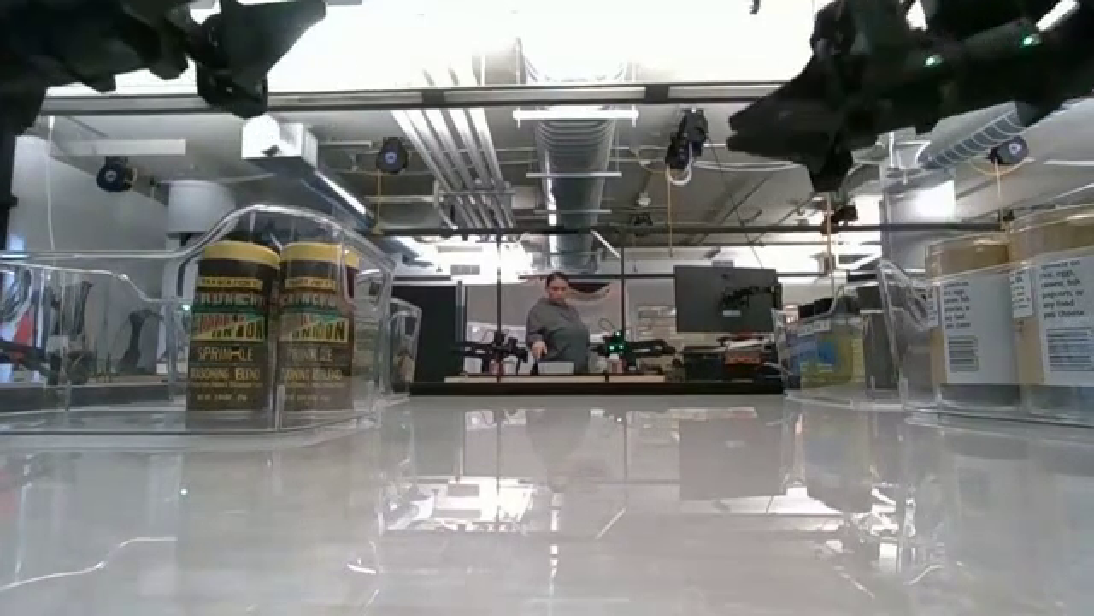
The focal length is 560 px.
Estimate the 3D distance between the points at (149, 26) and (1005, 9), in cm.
55.7
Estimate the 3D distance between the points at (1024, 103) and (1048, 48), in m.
0.040
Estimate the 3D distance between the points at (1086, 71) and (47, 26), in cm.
64.5
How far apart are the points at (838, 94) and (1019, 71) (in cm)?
12.5
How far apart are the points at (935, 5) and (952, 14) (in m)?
0.014
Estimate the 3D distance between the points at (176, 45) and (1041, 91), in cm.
56.0
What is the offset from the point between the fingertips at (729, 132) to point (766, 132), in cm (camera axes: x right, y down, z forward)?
3.3, -0.2, 0.8
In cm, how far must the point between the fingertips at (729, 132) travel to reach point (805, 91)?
6.0
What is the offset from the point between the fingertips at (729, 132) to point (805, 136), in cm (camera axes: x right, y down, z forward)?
6.2, 0.2, 0.3
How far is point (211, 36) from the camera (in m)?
0.353
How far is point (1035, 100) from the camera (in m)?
0.389
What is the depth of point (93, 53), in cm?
31.0
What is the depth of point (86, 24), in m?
0.298
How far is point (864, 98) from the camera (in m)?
0.381
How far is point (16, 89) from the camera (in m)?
0.327
